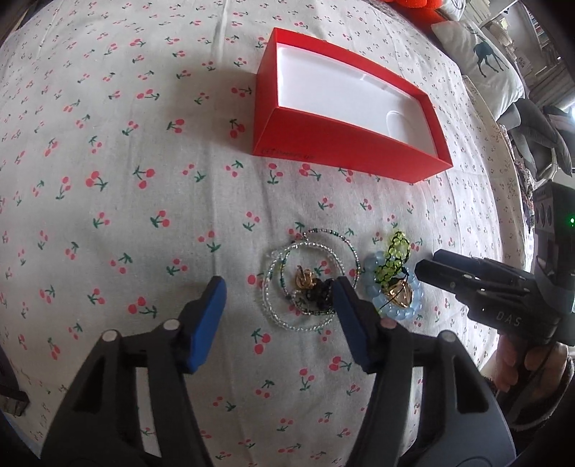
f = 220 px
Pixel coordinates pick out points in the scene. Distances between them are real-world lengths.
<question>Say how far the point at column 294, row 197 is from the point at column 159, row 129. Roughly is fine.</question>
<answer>~11 centimetres</answer>
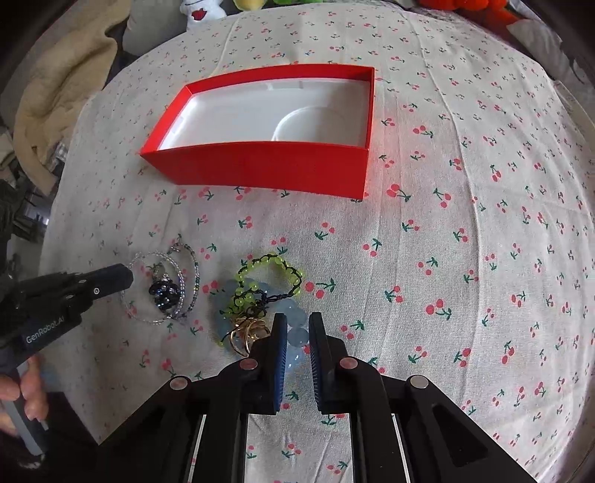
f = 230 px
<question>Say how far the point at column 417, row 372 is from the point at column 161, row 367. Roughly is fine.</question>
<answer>~19 centimetres</answer>
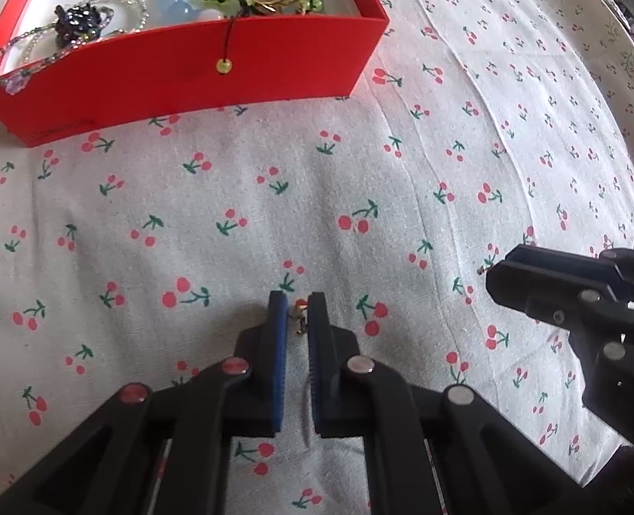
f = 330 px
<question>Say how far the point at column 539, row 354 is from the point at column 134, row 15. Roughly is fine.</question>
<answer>~26 centimetres</answer>
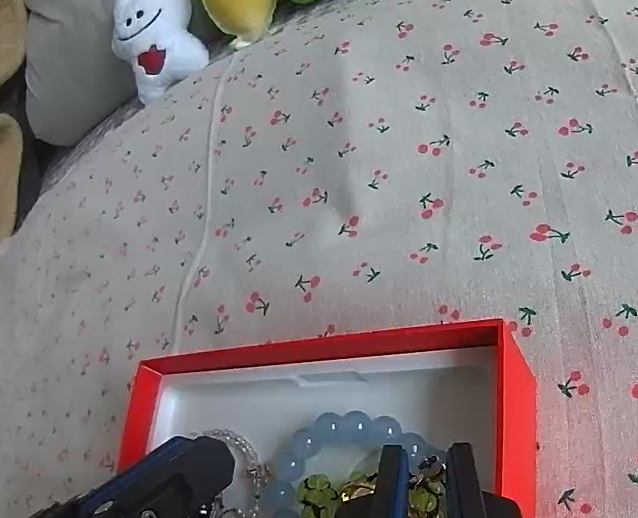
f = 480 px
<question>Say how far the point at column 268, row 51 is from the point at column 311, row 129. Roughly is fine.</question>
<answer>~13 centimetres</answer>
